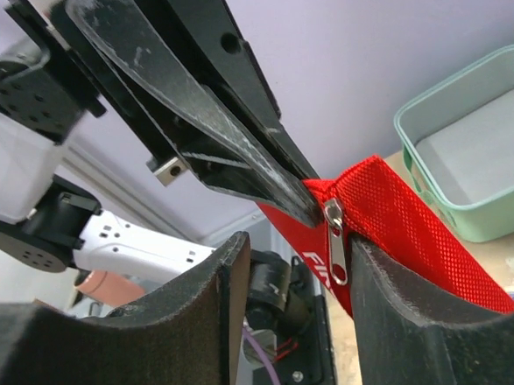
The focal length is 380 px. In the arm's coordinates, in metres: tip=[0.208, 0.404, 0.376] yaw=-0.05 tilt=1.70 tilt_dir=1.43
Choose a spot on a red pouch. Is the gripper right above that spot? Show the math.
Red pouch: pixel (389, 215)
Where the gripper would land: below the image
Error right in the image ≈ 0.036 m
Error up in the image ≈ -0.005 m (measured parallel to the ground, though from here the point appears above the landing spot)
Image right, in the arm's axes = (cos(yaw), sin(yaw)) = (cos(-0.05), sin(-0.05)) = (0.999, -0.050)
Image up, in the arm's axes = (-sin(yaw), cos(yaw)) = (0.050, 0.999)
Move = error right · image right + error up · image up = 0.036 · (0.999, -0.050) + (-0.005) · (0.050, 0.999) = (0.036, -0.007) m
Goal = tip + move = (0.208, 0.404) + (0.036, -0.007) = (0.244, 0.397) m
Distance to move = √(0.036² + (-0.007)²) = 0.037 m
Lined up (within 0.02 m)? 0.037 ≥ 0.02, so no
